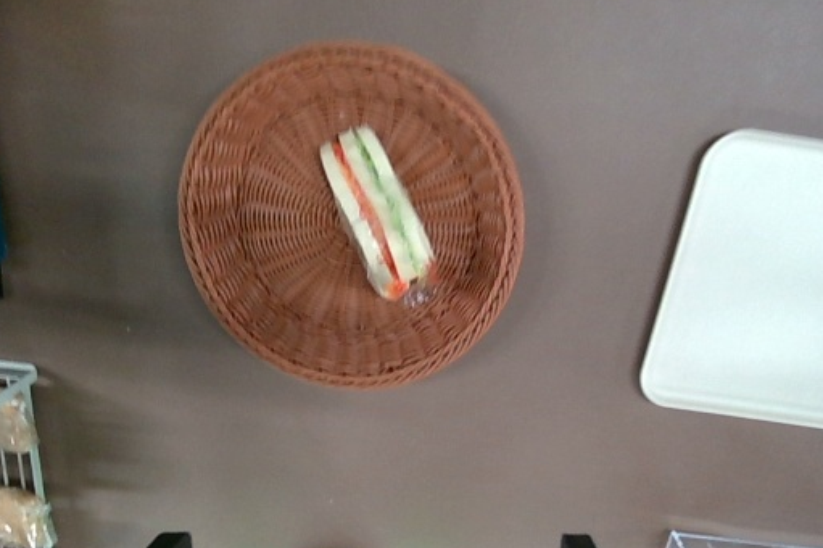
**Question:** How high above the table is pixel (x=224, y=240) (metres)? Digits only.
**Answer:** 0.027

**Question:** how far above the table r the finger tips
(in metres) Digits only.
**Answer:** 0.446

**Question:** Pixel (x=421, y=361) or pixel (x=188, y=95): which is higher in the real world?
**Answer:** pixel (x=421, y=361)

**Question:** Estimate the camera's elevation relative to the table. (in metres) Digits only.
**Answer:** 0.578

